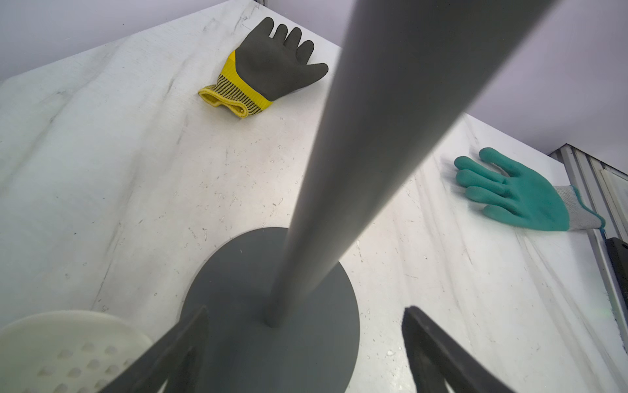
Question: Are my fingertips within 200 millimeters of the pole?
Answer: Yep

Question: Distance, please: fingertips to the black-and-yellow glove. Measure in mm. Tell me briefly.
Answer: roughly 307 millimeters

